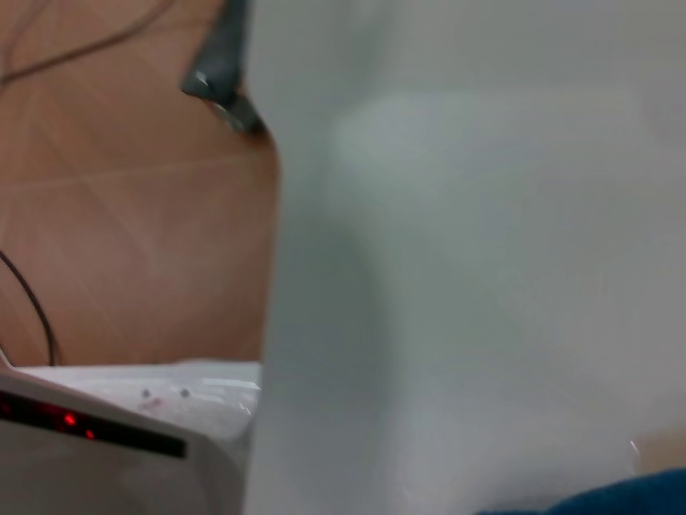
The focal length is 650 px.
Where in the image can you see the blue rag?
(611, 499)

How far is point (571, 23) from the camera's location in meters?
0.26

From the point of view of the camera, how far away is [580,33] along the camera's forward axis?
260 millimetres
